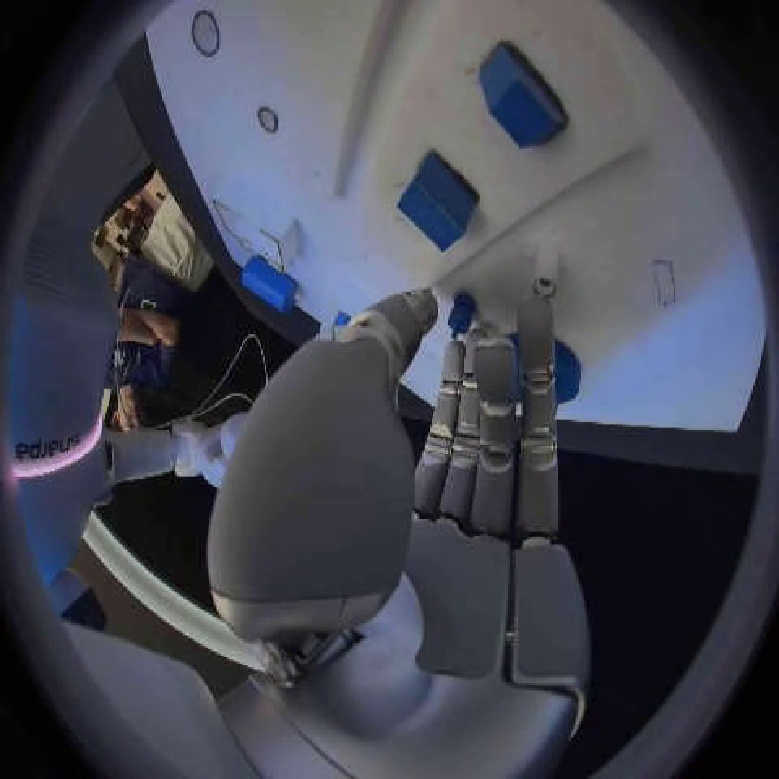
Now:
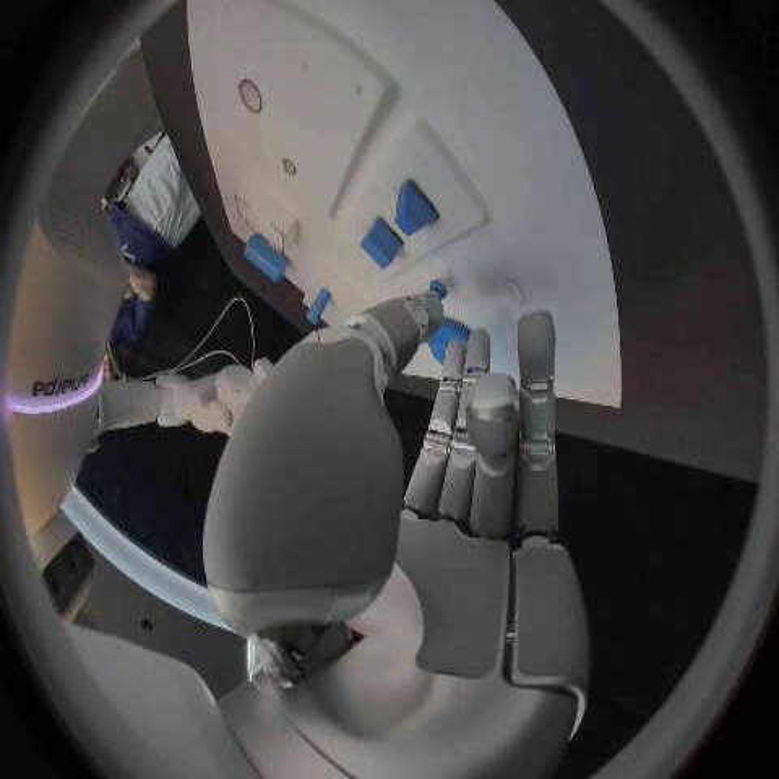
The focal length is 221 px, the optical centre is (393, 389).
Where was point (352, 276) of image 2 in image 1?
[381, 289]
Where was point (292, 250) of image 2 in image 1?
[297, 266]
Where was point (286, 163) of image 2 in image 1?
[262, 113]
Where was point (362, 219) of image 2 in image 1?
[394, 172]
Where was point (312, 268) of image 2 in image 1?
[325, 287]
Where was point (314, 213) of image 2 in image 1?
[314, 196]
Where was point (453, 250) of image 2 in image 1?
[569, 210]
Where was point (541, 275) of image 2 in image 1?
[704, 253]
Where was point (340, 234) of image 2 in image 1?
[356, 221]
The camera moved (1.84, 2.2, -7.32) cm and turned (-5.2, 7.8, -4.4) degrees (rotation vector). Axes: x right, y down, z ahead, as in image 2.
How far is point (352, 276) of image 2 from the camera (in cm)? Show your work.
Match in image 1: (381, 289)
Lens distortion: too large to triangulate
Estimated depth ≈ 21.7 cm
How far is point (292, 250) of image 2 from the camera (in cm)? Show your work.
Match in image 1: (297, 266)
Lens distortion: too large to triangulate
Estimated depth ≈ 24.0 cm
